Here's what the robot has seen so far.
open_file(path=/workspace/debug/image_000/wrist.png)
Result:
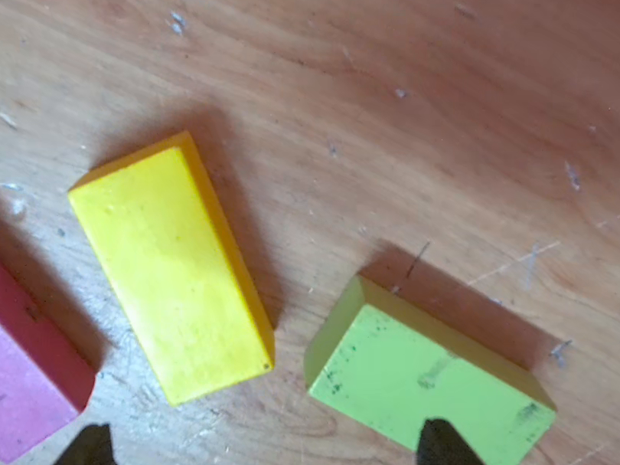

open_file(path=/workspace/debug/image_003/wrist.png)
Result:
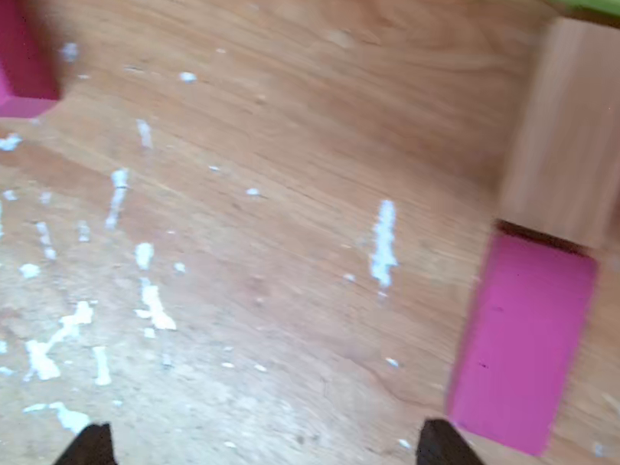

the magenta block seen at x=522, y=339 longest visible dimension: 61 millimetres
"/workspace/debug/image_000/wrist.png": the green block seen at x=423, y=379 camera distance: 134 millimetres
